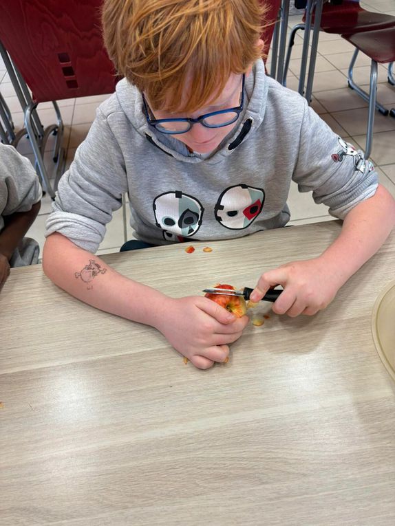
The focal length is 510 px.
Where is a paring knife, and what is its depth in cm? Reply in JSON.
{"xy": [246, 293], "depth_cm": 70.3}
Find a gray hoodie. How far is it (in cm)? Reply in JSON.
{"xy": [206, 181], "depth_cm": 85.5}
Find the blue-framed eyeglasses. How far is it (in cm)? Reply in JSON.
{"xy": [203, 119], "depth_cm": 67.6}
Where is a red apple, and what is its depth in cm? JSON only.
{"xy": [229, 301], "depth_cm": 70.4}
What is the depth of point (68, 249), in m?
0.79
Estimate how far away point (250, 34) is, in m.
0.64
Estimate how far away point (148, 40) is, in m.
0.59
